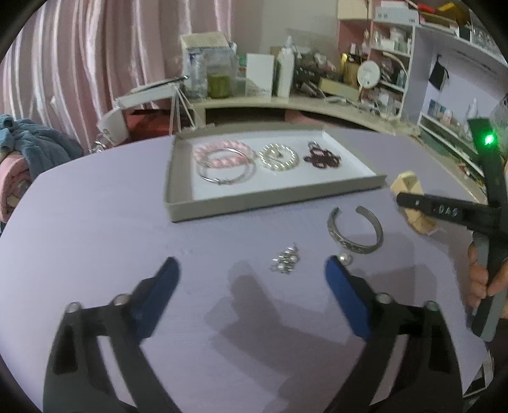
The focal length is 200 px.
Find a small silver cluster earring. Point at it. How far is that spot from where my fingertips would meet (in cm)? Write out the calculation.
Where the fingertips would meet: pixel (252, 258), depth ≈ 13.1 cm
Small silver cluster earring: pixel (284, 264), depth ≈ 16.3 cm
Ahead = object depth − fingertip depth = 16.3 − 13.1 = 3.2 cm
Right of the fingertips ≈ 2.8 cm
Down from the fingertips ≈ 1.5 cm
Straight-line distance = √(ahead² + right² + down²) = √(3.2² + 2.8² + 1.5²) = 4.5 cm
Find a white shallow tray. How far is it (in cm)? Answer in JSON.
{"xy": [193, 201], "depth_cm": 17.9}
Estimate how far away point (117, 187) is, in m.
0.235
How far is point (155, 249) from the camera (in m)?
0.168
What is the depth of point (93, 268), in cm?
14.2
